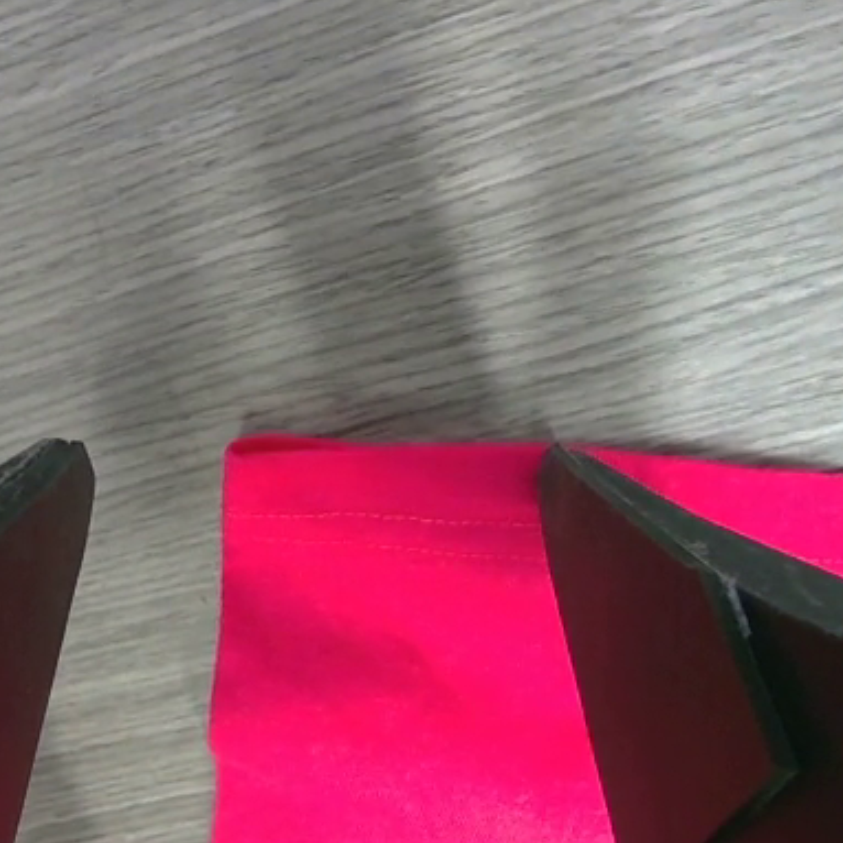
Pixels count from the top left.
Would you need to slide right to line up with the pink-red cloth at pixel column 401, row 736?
yes

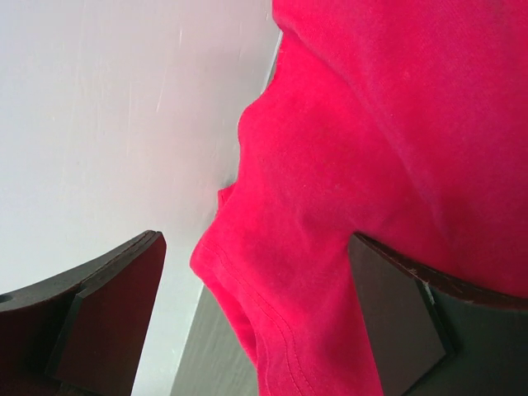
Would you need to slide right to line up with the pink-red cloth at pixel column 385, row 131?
yes

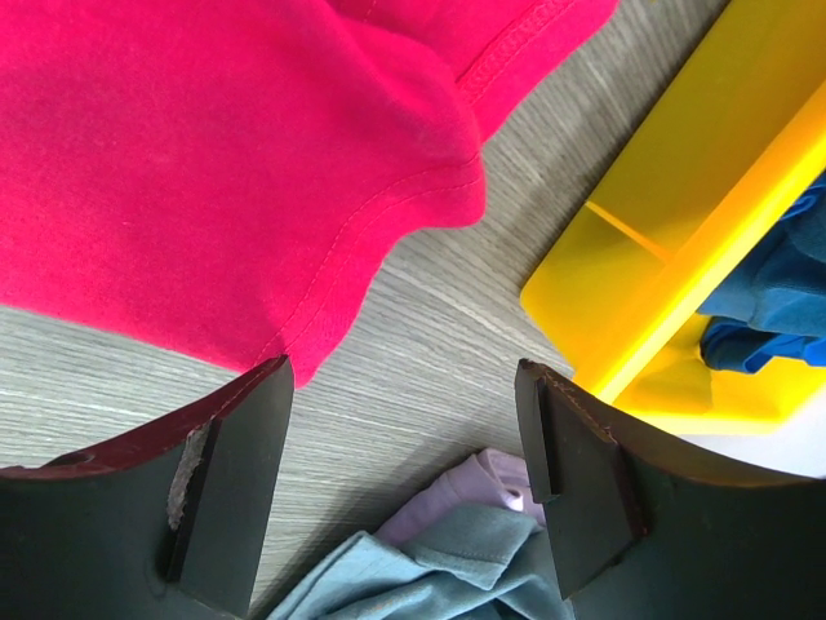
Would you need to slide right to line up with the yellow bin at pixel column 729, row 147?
yes

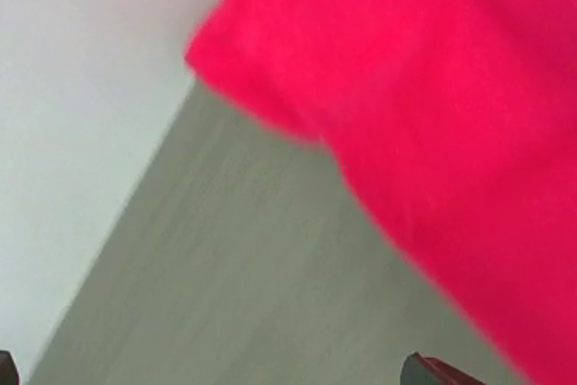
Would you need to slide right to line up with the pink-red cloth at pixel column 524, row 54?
yes

